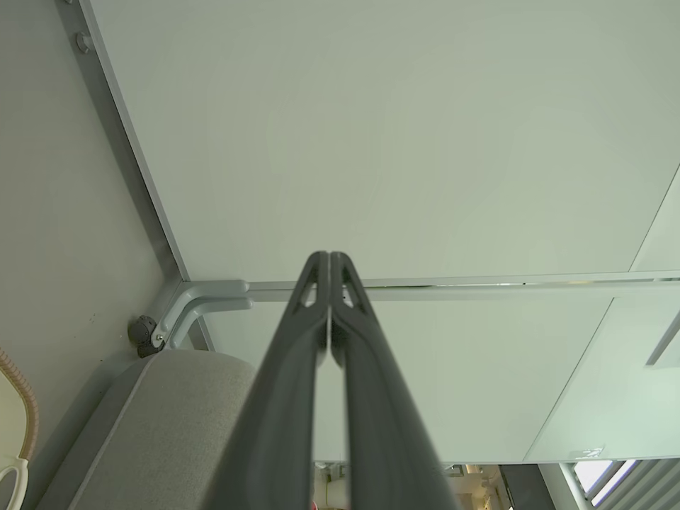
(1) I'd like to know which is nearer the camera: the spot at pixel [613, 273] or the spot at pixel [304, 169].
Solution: The spot at pixel [304, 169], by the look of it.
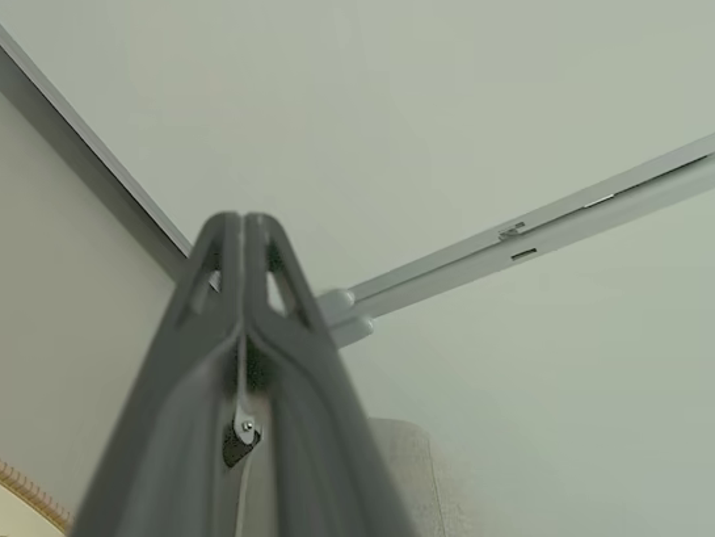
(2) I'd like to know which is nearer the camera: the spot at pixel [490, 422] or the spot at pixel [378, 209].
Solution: The spot at pixel [378, 209], by the look of it.
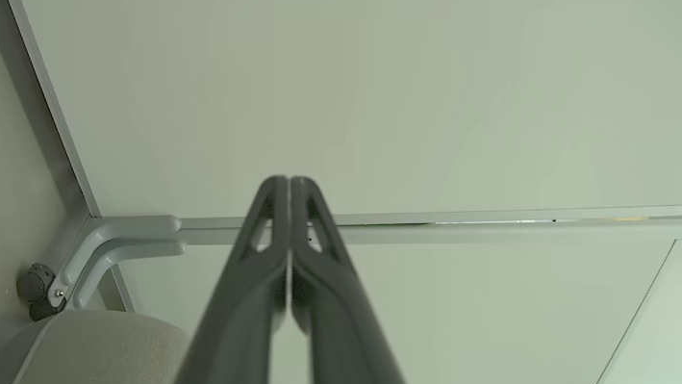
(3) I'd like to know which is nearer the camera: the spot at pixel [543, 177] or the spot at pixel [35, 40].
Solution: The spot at pixel [35, 40], by the look of it.
